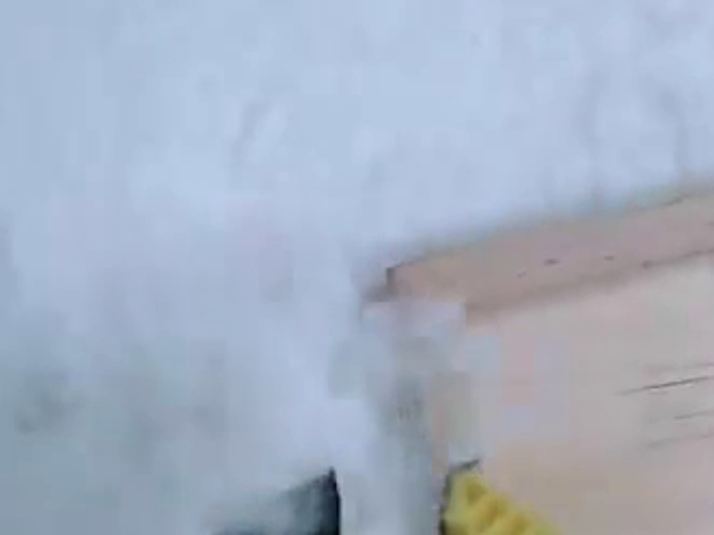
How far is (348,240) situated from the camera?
173mm

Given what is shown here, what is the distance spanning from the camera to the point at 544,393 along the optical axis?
168 mm

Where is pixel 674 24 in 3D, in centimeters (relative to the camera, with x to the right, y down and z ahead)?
(5.7, -4.4, 17.7)

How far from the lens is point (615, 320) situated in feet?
0.557

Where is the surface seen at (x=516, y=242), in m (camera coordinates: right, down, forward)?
(0.028, -0.004, 0.172)

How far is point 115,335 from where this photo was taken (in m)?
0.171

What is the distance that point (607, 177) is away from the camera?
0.569 ft

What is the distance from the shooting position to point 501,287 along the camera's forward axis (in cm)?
17.1

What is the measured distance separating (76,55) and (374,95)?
5.3 centimetres

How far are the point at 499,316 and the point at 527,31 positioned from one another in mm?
52

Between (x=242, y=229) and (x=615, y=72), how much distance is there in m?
0.072

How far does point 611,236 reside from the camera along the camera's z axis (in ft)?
0.564

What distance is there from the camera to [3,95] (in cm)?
17.8

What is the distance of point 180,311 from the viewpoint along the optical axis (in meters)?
0.172

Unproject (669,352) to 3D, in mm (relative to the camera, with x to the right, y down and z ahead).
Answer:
(55, 15, 169)

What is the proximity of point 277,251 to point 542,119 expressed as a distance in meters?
0.053

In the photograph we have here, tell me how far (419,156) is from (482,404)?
4.5cm

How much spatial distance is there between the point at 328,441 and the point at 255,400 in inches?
0.58
